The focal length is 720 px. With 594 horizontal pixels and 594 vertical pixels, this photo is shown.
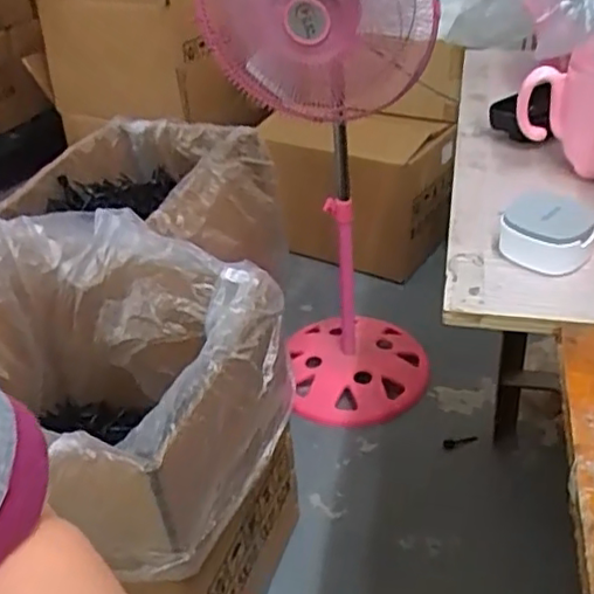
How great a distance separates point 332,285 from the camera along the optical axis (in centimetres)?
163.3

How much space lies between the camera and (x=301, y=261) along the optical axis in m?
1.782

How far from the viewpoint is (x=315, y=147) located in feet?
5.116

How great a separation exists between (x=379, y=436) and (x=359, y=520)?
0.178 m

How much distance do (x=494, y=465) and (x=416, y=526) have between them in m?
0.170

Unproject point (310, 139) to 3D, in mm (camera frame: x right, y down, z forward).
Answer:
(29, -340, 1539)

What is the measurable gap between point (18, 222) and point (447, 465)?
2.574 ft

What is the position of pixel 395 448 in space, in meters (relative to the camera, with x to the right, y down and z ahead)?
(0.174, 0.266, 1.280)

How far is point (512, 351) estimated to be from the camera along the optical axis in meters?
1.142

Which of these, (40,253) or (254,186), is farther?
(254,186)

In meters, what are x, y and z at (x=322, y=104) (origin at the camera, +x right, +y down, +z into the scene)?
(0.037, -0.285, 1.054)

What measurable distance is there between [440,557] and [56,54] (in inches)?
58.29

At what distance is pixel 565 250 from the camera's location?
43.0cm

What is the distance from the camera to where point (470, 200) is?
20.31 inches

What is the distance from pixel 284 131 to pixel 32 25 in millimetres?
1127

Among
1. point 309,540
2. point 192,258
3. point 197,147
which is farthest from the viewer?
point 197,147

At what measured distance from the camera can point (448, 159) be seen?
1.585 m

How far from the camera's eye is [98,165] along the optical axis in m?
1.342

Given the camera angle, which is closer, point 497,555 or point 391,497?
point 497,555

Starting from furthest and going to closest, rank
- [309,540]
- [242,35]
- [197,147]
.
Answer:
1. [197,147]
2. [309,540]
3. [242,35]

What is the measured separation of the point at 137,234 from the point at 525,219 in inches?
23.90

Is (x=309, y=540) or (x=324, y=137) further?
(x=324, y=137)

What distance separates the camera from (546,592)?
1.035 m
